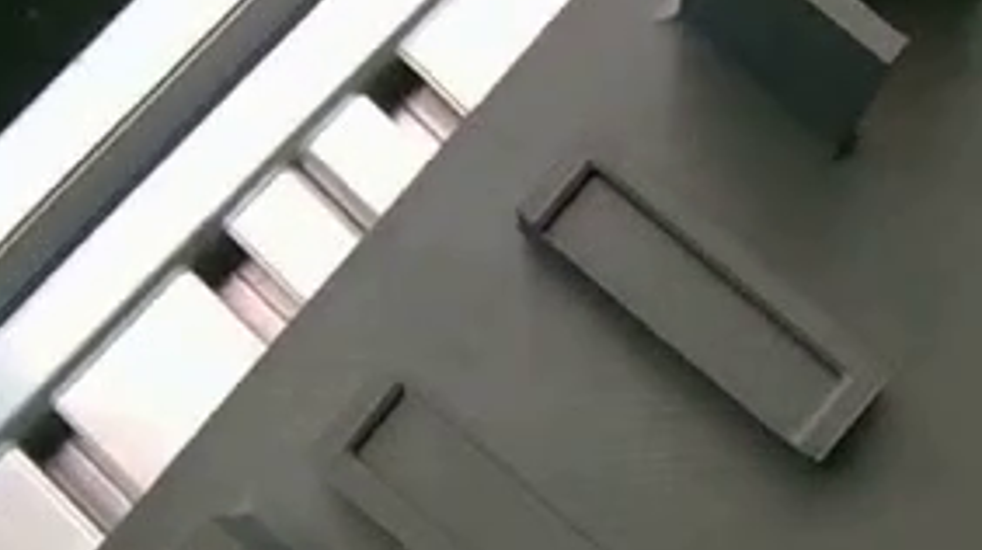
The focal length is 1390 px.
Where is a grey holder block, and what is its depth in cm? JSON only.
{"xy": [677, 273], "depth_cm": 20.3}
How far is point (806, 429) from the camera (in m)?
0.200
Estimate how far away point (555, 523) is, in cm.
20.3
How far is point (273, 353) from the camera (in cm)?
21.5
